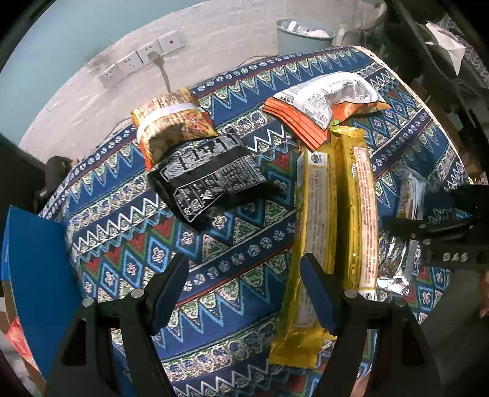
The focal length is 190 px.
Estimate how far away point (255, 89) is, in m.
0.211
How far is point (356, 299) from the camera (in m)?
0.065
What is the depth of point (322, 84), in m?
0.149
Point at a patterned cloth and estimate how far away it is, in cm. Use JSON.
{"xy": [123, 234], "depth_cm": 17.6}
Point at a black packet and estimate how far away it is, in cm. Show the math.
Position in the image: (207, 177)
Opposite edges: (173, 213), (249, 152)
Span in pixels = √((249 - 173)² + (213 - 152)²) = 97 px
Real span ≈ 9.0 cm
Distance from the camera = focal length · real span / span in pixels = 190 · 9.0 / 97 = 17.6 cm
